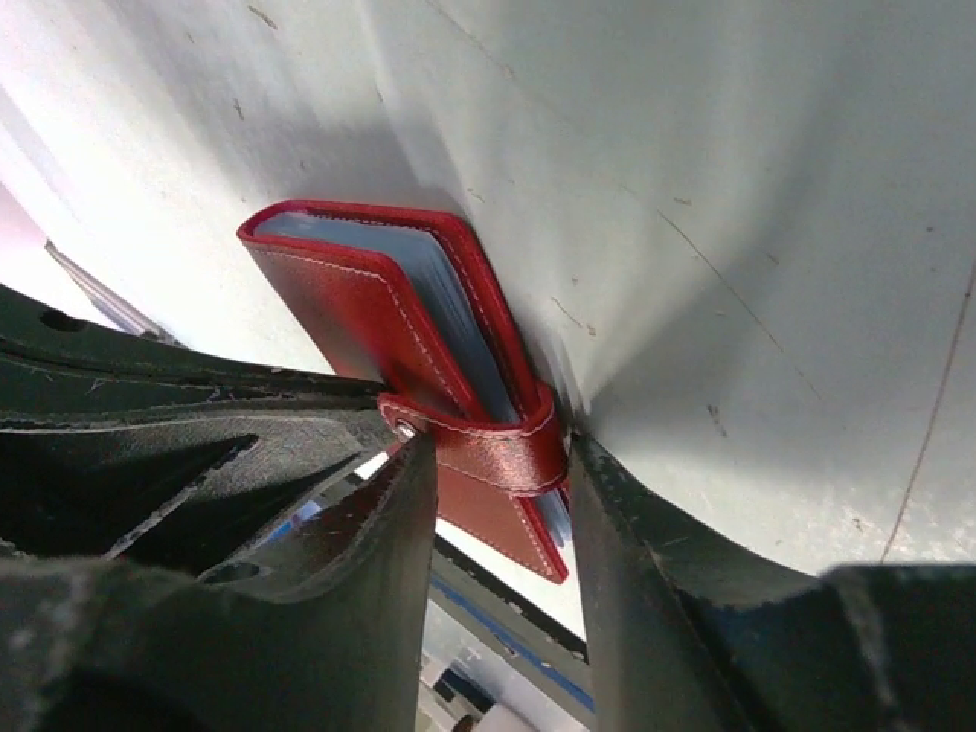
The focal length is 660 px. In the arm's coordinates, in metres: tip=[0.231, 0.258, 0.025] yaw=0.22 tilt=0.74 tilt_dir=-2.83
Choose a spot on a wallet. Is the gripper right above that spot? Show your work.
Wallet: at (362, 275)
Where the gripper would land: (501, 444)
Error right in the picture ≈ -0.030 m
Error up in the picture ≈ 0.039 m
Picture right, in the arm's axes = (cos(yaw), sin(yaw)) = (cos(0.22), sin(0.22)) = (0.976, 0.218)
Picture up, in the arm's axes = (-sin(yaw), cos(yaw)) = (-0.218, 0.976)
Move = error right × picture right + error up × picture up = -0.030 × (0.976, 0.218) + 0.039 × (-0.218, 0.976) = (-0.038, 0.032) m
Goal = tip + move = (0.231, 0.258) + (-0.038, 0.032) = (0.193, 0.290) m
Length of the move = √((-0.038)² + 0.032²) = 0.050 m
Lined up (within 0.02 m)? 0.050 ≥ 0.02, so no
